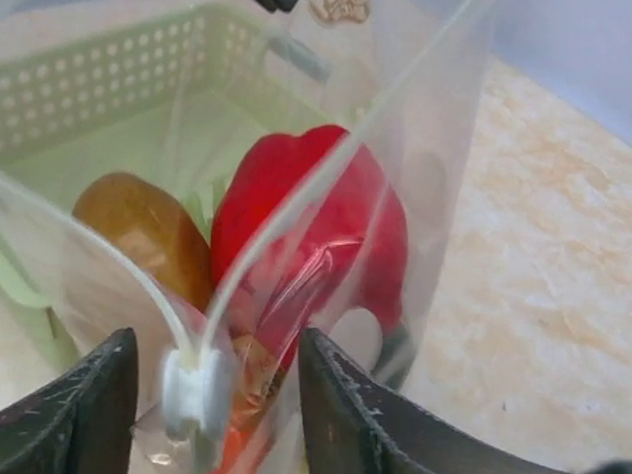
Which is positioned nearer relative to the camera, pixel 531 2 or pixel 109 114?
pixel 109 114

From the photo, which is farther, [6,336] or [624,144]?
[624,144]

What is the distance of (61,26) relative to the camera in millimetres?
602

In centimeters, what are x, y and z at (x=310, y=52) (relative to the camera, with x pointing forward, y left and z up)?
(48.0, 0.6, 14.2)

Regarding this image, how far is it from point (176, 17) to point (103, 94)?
87 millimetres

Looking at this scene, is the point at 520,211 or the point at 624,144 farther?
the point at 624,144

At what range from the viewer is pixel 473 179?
0.55 m

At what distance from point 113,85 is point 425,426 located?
447 mm

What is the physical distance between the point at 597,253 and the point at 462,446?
0.47 meters

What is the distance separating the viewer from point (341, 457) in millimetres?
106

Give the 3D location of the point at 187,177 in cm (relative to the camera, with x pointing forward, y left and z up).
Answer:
(47.5, 10.2, 4.7)

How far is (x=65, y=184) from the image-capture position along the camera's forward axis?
1.451ft

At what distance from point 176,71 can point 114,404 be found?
0.44 m

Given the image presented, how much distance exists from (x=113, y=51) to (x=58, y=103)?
59mm

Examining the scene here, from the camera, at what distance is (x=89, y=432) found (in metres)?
0.10

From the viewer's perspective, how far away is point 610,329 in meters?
0.46

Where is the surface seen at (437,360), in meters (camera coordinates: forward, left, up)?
(0.402, -0.076, -0.080)

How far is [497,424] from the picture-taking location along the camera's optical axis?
0.38m

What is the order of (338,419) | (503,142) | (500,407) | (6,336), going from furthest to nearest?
(503,142), (500,407), (6,336), (338,419)

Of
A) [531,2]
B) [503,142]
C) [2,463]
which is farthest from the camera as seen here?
[531,2]

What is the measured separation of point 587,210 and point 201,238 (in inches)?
16.82

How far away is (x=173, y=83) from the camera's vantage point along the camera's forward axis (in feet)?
1.72

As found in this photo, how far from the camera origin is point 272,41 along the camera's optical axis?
0.50m
